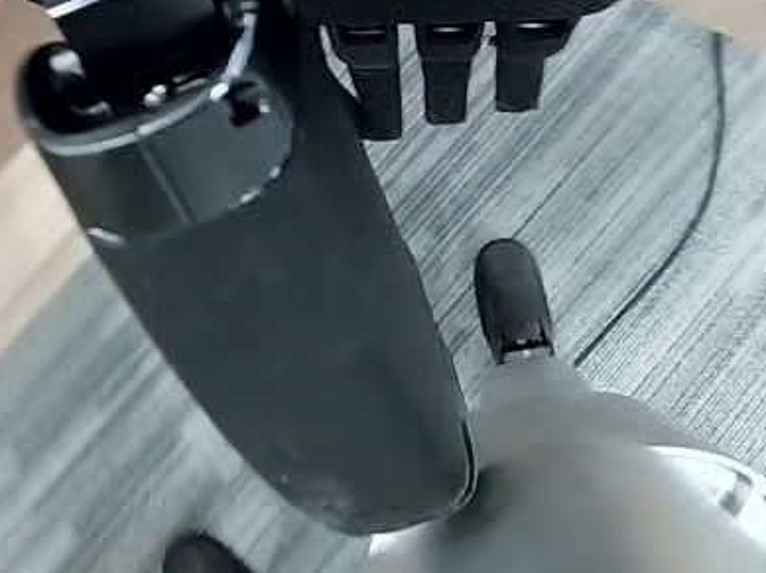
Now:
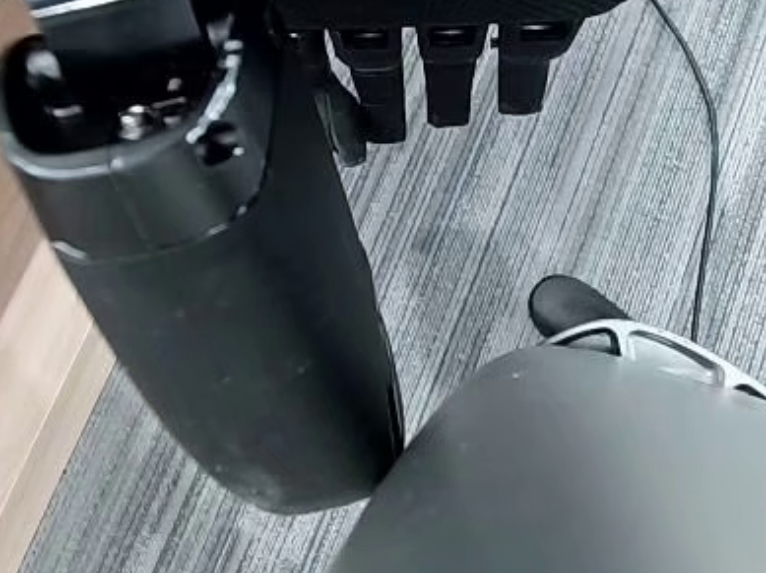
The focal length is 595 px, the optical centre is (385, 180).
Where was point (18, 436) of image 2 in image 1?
out of view
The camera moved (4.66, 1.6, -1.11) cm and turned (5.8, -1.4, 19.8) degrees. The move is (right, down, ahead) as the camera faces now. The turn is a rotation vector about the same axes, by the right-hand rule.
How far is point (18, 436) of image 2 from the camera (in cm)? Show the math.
Same point in image 1: out of view, so can't triangulate
Depth by eye ≈ 43.1 cm
